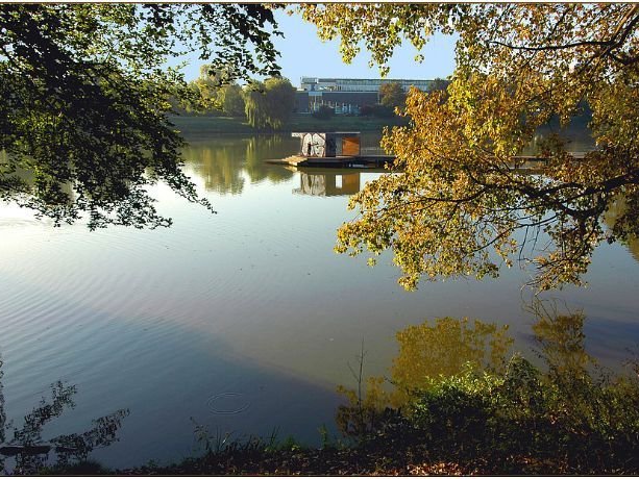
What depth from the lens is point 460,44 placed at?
21.9 feet

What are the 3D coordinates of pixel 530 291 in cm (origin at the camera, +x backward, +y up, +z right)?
(-1088, -102, 416)

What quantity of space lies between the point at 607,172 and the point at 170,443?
5.93 meters

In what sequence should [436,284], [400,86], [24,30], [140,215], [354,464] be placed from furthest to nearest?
1. [400,86]
2. [436,284]
3. [140,215]
4. [24,30]
5. [354,464]

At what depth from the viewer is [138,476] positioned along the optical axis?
5105mm

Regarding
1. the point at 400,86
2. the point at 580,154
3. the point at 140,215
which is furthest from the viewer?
the point at 400,86

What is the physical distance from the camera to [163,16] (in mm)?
6635

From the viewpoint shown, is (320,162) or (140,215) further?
(320,162)

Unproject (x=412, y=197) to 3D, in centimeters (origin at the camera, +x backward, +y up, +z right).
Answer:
(-738, 57, 124)

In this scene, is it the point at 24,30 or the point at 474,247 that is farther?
the point at 474,247

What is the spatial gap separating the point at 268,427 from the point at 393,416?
1.47 metres

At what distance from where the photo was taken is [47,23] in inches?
250

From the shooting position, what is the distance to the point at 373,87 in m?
65.1

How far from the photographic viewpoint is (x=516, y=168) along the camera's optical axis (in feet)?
23.6

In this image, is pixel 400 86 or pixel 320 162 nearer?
pixel 320 162

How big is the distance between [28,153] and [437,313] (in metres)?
6.94

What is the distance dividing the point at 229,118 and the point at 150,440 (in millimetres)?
57551

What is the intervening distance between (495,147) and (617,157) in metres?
1.36

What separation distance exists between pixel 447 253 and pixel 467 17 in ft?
9.77

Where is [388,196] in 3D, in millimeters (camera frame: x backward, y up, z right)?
(-7327, 576, 916)

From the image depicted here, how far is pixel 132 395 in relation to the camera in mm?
7294

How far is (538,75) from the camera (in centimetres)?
696

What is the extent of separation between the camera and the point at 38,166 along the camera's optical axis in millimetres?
6768
